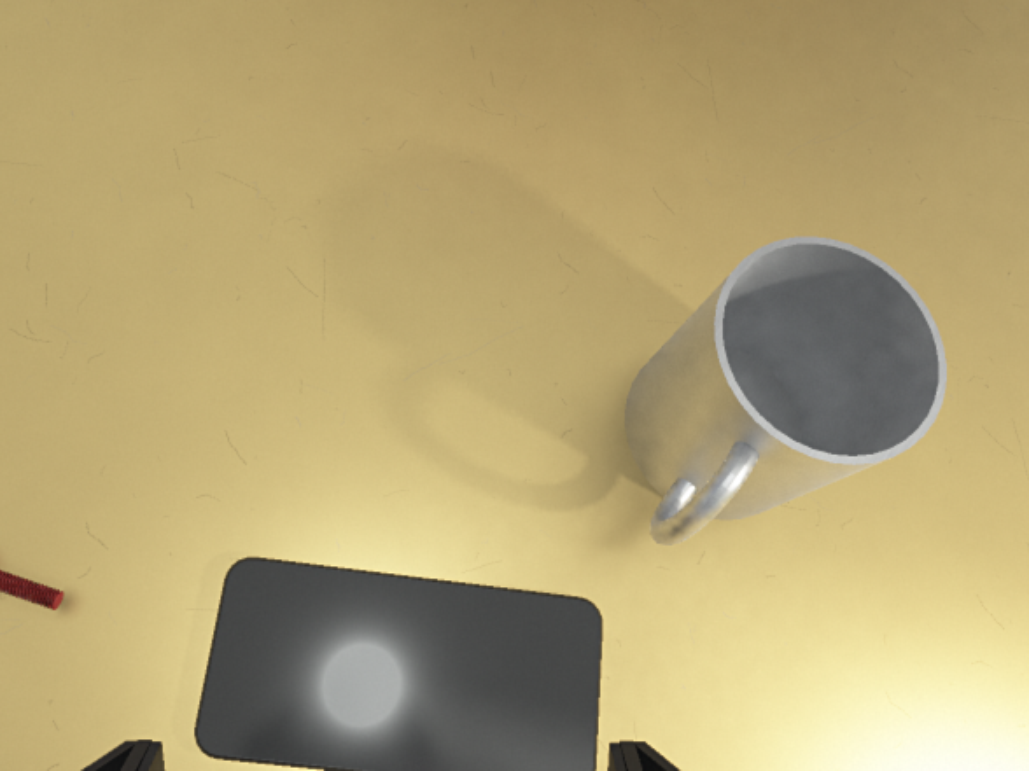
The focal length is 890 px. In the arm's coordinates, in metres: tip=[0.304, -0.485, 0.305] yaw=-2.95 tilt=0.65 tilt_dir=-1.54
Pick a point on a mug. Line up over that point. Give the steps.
Mug: pixel (800, 369)
Spot straight below the gripper: (357, 713)
Gap right in the image ≈ 0.199 m
Gap up in the image ≈ 0.150 m
Image right, in the arm's axes = (cos(yaw), sin(yaw)) = (cos(-2.95), sin(-2.95)) = (-0.982, -0.190)
Image up, in the arm's axes = (-sin(yaw), cos(yaw)) = (0.190, -0.982)
Move = gap right × image right + gap up × image up = 0.199 × (-0.982, -0.190) + 0.150 × (0.190, -0.982) = (-0.167, -0.185) m
Goal = tip + move = (0.304, -0.485) + (-0.167, -0.185) = (0.137, -0.670) m
Length of the move = √((-0.167)² + (-0.185)²) = 0.249 m
Lined up already (within 0.02 m)? 0.249 ≥ 0.02, so no
